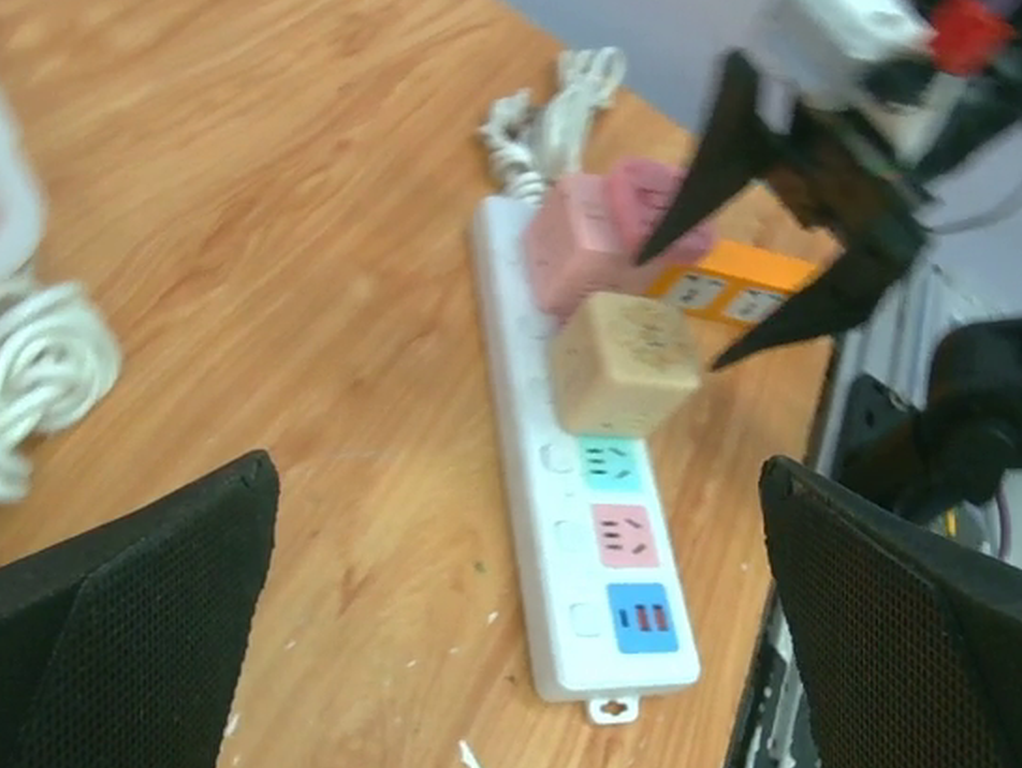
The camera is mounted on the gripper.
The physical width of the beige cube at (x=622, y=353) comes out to 7.9 centimetres.
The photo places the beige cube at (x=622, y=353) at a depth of 40.0 centimetres.
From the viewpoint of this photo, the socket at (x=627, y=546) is 41.0 centimetres away.
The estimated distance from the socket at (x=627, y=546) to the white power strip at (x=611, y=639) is 5.0 centimetres.
